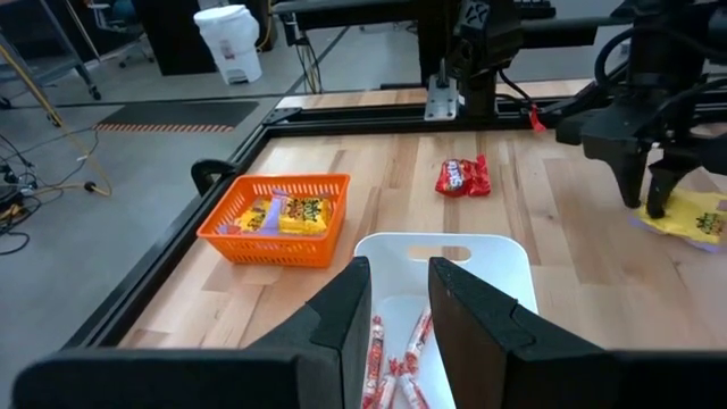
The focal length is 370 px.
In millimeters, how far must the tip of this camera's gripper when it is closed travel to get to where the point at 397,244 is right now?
215

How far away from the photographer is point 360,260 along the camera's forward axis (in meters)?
0.101

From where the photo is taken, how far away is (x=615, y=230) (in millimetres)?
391

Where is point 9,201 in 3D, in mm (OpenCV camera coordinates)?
(-2234, -38, 2278)

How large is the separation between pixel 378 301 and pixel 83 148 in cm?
334.6

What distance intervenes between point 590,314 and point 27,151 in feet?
12.927

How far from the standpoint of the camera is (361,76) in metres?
3.049

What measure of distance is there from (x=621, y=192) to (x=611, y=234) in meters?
0.056

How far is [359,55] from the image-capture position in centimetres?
346.1

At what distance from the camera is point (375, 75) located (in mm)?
3028

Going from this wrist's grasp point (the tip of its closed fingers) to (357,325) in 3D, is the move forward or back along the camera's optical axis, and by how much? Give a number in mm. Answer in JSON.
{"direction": "back", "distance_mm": 37}

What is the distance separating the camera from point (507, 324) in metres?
0.066

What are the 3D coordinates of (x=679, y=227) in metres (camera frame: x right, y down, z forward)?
(0.319, 0.020, 0.370)

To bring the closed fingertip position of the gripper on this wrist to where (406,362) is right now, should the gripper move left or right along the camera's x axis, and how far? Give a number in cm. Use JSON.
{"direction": "right", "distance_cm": 2.2}

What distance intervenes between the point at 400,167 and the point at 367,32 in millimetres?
3862

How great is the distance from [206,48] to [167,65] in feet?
1.715

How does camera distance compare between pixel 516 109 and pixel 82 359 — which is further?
pixel 516 109

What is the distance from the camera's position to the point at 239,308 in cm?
38.4

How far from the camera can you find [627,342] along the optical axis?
0.299 metres

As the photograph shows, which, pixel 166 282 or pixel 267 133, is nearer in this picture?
pixel 166 282

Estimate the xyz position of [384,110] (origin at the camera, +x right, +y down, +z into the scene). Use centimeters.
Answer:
(3.2, -17.2, 65.3)

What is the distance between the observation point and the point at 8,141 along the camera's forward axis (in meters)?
3.084

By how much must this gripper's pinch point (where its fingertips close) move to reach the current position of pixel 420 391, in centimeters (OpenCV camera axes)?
(3.2, 12.3, 17.4)

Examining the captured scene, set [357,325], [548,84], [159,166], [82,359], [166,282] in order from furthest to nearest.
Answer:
1. [159,166]
2. [548,84]
3. [166,282]
4. [357,325]
5. [82,359]

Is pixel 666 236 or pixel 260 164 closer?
pixel 666 236

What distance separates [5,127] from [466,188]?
4.592 meters

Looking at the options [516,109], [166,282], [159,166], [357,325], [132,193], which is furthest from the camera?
[159,166]
